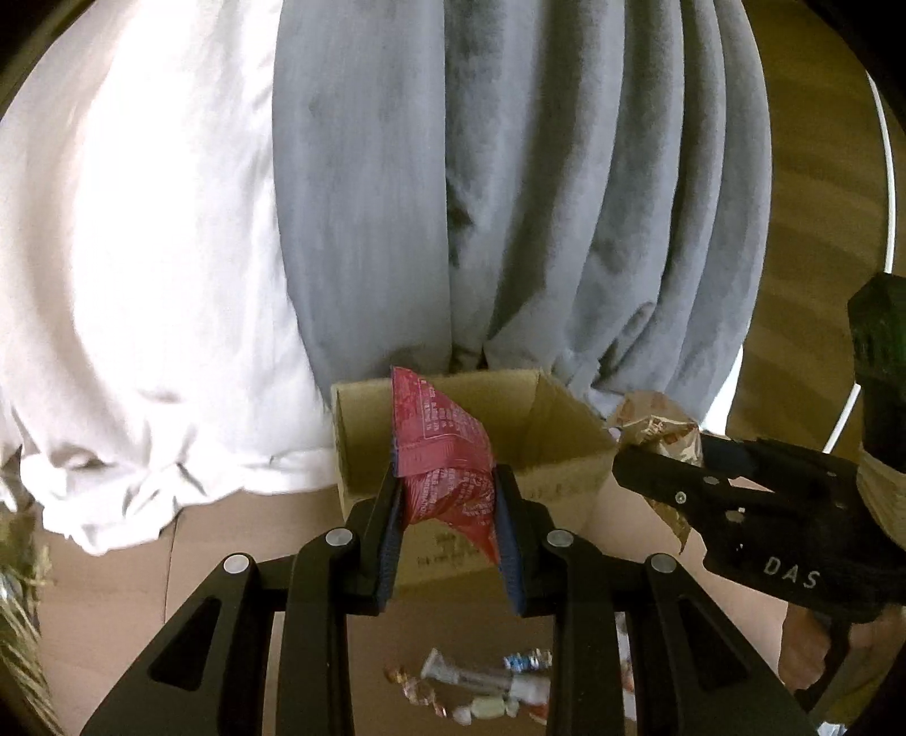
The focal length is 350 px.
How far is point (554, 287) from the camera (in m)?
0.320
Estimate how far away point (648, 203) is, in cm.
32.4
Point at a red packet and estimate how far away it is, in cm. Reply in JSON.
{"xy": [445, 458], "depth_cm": 10.7}
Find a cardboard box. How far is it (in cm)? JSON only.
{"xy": [558, 445], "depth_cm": 36.5}
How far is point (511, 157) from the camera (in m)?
0.266
